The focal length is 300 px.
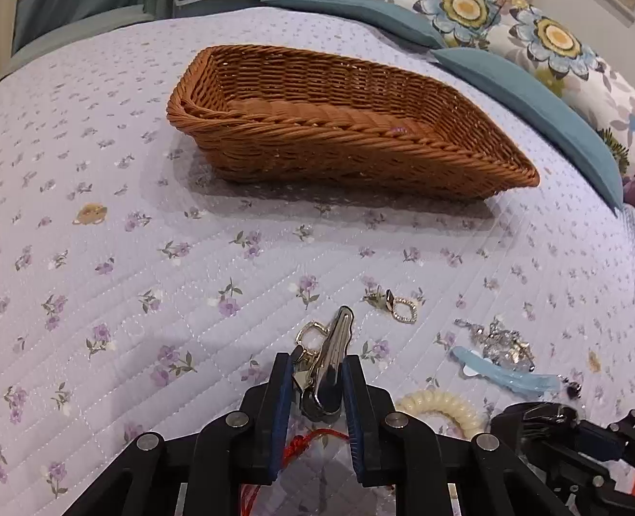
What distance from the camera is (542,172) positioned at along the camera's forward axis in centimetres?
41.6

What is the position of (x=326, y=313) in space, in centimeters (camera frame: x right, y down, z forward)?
(0.5, 2.7, 14.4)

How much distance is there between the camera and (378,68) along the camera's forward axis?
0.275 m

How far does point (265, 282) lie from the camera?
146mm

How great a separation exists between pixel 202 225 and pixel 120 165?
0.095 metres

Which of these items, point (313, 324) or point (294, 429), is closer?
point (294, 429)

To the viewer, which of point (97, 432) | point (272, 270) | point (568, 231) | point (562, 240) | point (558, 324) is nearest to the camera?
point (97, 432)

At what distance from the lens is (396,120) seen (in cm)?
29.5

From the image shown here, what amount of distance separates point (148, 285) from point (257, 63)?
240 mm

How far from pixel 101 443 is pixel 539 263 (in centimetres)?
33.4

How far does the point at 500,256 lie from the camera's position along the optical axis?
212mm

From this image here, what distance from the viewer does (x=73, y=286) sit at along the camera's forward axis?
4.48 inches

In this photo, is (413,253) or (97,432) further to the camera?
(413,253)

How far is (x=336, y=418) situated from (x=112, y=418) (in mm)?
95

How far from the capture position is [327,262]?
0.164m

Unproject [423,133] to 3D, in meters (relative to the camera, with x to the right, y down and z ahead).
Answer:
(0.115, -0.139, 0.293)

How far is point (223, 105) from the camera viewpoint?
235 mm

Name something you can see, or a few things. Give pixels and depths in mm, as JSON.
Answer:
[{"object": "silver hair clip", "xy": [332, 355], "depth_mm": 127}, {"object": "brown wicker basket", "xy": [345, 124], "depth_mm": 149}]
